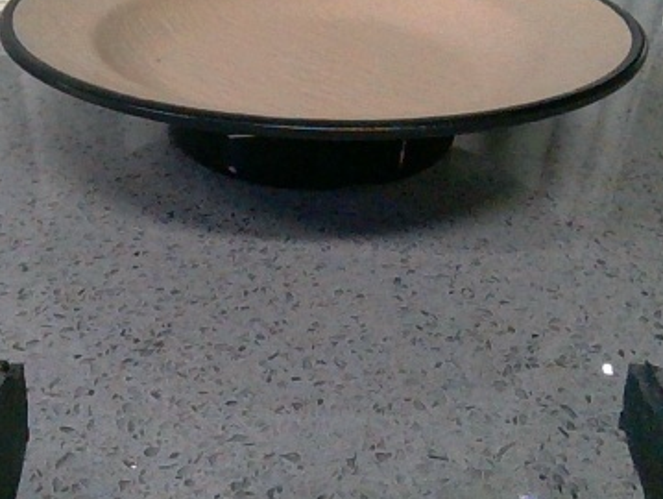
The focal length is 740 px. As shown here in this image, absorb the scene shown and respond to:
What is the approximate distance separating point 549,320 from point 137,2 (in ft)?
0.688

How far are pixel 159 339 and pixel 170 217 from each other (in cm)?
6.1

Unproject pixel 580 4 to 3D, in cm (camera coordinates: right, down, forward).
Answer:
(9.5, -9.5, 29.1)

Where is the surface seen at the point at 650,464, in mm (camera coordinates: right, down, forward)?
(41, 28, 100)

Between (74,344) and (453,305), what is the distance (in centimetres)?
9.9

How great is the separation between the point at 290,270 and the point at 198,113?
0.054 m

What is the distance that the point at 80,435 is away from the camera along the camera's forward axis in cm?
15.4

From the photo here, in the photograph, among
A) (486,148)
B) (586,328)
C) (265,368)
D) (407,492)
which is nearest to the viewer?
(407,492)

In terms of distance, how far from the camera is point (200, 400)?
165mm

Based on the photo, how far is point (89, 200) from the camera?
239 millimetres

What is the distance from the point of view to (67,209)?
23.3 cm

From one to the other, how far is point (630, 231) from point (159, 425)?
0.529ft

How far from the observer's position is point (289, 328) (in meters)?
0.189

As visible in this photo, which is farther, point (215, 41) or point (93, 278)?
point (215, 41)

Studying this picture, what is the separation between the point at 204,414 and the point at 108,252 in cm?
7.4

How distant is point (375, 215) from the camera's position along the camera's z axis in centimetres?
24.2

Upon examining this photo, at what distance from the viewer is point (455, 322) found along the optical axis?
0.196 m

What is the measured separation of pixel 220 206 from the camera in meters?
0.241

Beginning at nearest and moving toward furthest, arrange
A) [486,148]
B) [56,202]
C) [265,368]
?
[265,368], [56,202], [486,148]

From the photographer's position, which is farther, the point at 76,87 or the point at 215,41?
the point at 215,41

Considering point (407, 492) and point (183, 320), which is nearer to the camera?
point (407, 492)

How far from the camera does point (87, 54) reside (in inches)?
9.89

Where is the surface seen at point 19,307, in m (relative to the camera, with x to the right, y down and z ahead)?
(-0.083, 0.016, 0.189)
